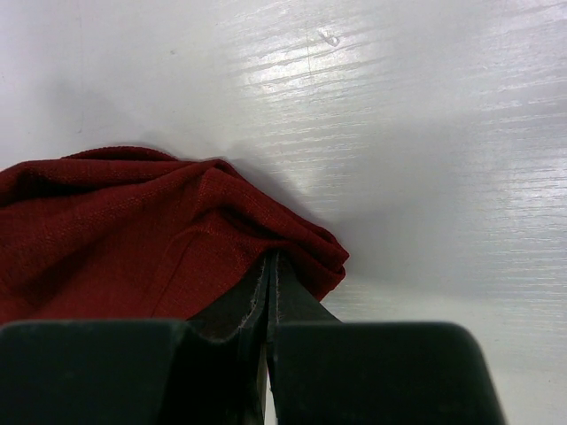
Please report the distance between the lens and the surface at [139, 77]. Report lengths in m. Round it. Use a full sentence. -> The distance between the lens and the surface at [139, 77] is 0.14 metres.
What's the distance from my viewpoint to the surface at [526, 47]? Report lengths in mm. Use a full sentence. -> The surface at [526, 47] appears at a camera distance of 97 millimetres.
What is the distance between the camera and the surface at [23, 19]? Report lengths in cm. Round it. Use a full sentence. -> Seen from the camera, the surface at [23, 19] lies at a depth of 15 centimetres.
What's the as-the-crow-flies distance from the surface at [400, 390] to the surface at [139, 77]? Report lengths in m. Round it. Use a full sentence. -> The surface at [139, 77] lies at a distance from the surface at [400, 390] of about 0.15 metres.
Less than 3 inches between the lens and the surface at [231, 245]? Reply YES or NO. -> NO.
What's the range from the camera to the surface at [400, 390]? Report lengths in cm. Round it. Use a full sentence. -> From where the picture was taken, the surface at [400, 390] is about 3 centimetres away.
